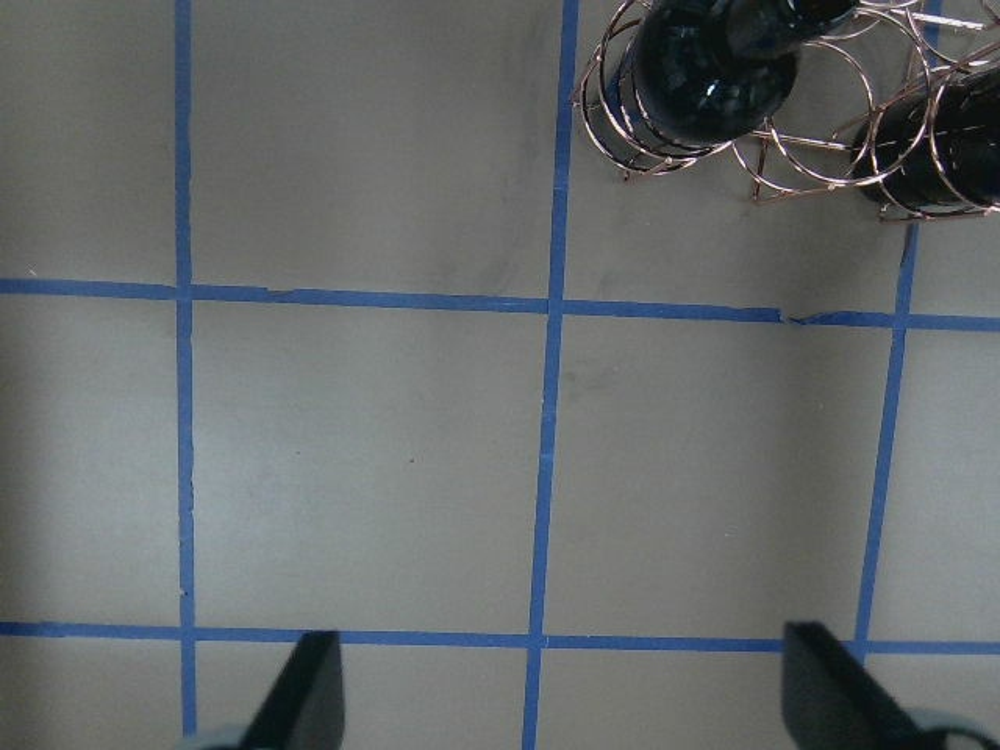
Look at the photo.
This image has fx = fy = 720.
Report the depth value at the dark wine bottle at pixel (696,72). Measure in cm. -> Around 29.9cm
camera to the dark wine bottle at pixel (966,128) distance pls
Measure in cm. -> Around 35.6cm
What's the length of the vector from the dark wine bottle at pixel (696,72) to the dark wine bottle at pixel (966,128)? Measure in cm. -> Around 16.0cm
